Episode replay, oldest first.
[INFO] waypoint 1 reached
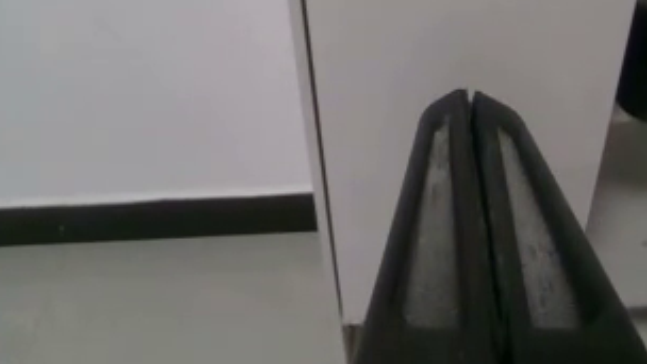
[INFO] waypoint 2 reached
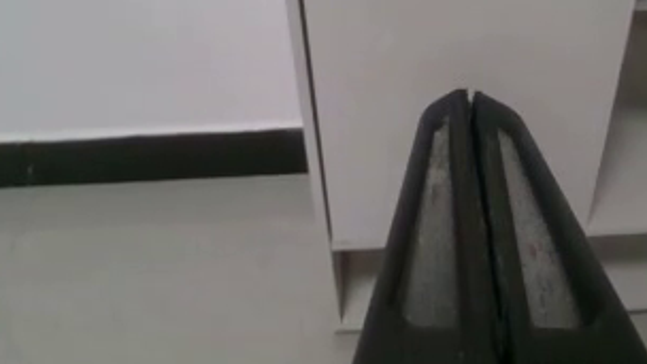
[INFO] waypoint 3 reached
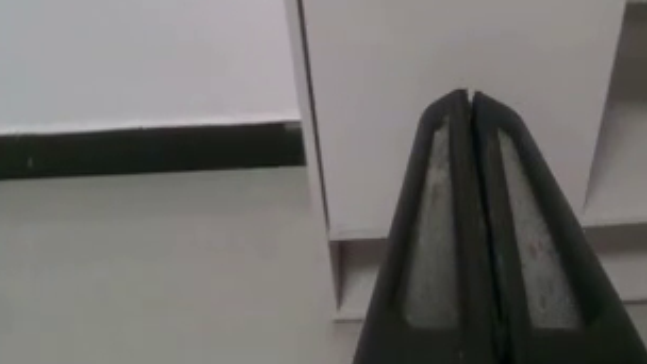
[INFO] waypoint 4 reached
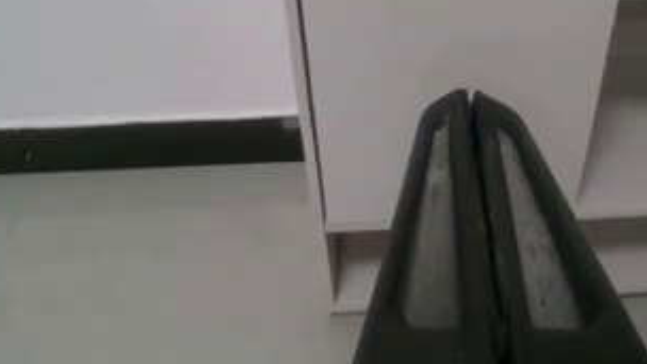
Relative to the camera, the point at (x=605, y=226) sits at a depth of 81.7cm.
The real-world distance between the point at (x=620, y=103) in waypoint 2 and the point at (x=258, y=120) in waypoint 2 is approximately 44.7cm.
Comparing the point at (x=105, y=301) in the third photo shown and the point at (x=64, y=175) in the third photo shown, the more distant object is the point at (x=64, y=175) in the third photo shown.
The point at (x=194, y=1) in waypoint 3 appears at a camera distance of 81.6cm.
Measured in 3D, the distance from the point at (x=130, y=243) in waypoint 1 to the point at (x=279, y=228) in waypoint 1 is 21.1cm.
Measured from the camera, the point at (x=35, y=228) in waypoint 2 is 93.2cm away.
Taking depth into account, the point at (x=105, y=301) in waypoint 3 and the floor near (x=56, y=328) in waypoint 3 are 5.6cm apart.
